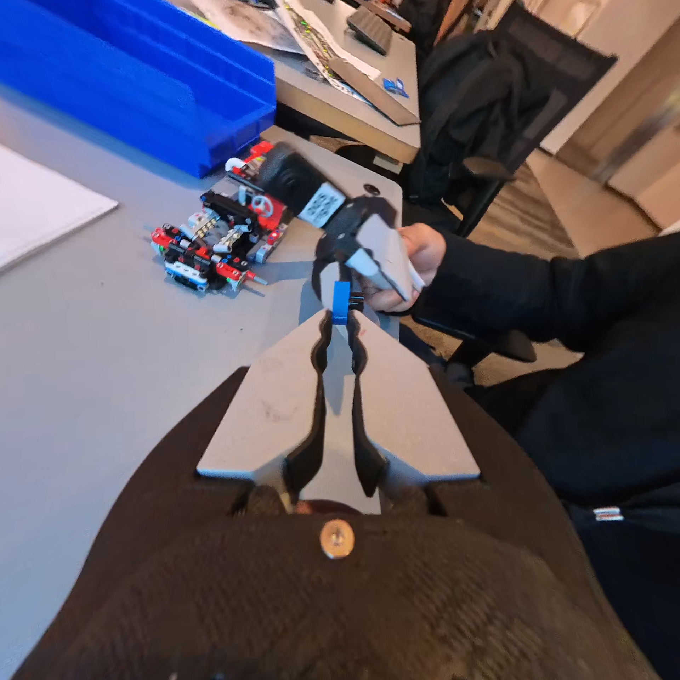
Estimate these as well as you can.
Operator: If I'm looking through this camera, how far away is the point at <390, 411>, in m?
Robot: Estimated at 0.08 m.
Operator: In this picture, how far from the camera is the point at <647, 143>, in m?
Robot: Its depth is about 4.17 m.
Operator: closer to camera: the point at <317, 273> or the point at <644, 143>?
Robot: The point at <317, 273> is in front.
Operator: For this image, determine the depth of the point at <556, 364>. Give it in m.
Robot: 1.54 m or so.
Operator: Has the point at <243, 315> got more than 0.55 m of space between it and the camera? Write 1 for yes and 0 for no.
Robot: 0
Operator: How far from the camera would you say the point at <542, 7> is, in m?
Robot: About 4.38 m.
